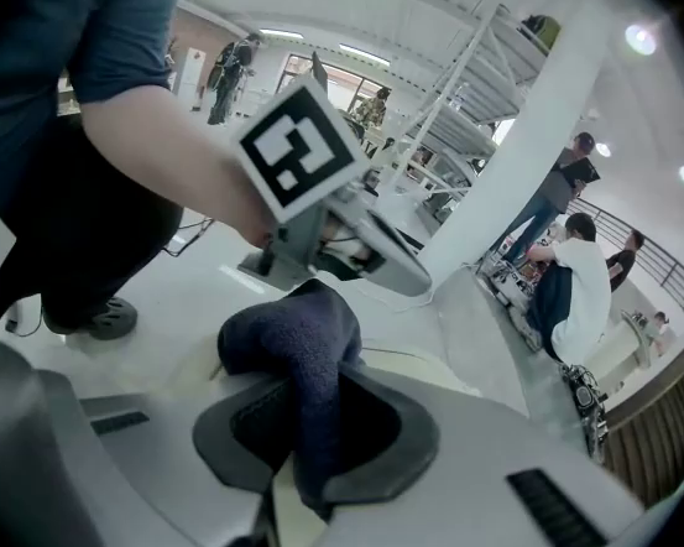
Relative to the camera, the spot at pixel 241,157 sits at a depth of 0.094 m.
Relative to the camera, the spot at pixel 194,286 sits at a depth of 0.522 m.
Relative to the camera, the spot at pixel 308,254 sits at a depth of 0.130 m.
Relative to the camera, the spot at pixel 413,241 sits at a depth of 1.388 m.
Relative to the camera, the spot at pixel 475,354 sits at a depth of 0.701 m.
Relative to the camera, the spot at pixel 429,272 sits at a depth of 1.212 m.
